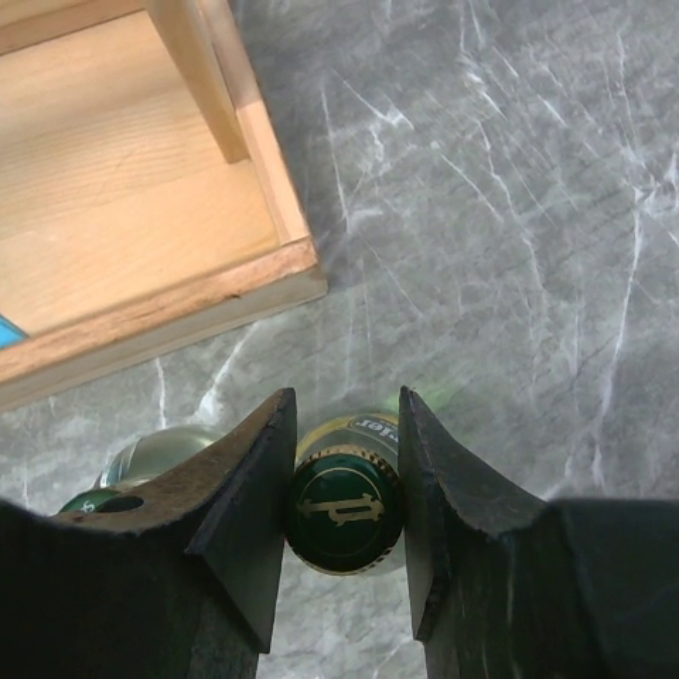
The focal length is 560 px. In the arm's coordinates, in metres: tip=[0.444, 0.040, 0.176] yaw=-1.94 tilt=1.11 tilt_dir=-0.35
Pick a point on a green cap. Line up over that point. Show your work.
Green cap: pixel (344, 502)
Going straight down, the gripper lands at: (371, 436)
Error right in the image ~ 0.003 m
Error up in the image ~ -0.024 m
Image right, in the arm's axes = (cos(yaw), sin(yaw)) = (cos(-1.94), sin(-1.94)) = (-0.361, -0.933)
Image up, in the arm's axes = (-sin(yaw), cos(yaw)) = (0.933, -0.361)
Move = error right * image right + error up * image up = 0.003 * (-0.361, -0.933) + (-0.024) * (0.933, -0.361) = (-0.023, 0.006) m
New position = tip + move = (0.444, 0.040) + (-0.023, 0.006) = (0.421, 0.046) m
Distance to move = sqrt((-0.023)**2 + 0.006**2) = 0.024 m
Lined up before the move (within 0.02 m)? 0.024 >= 0.02, so no
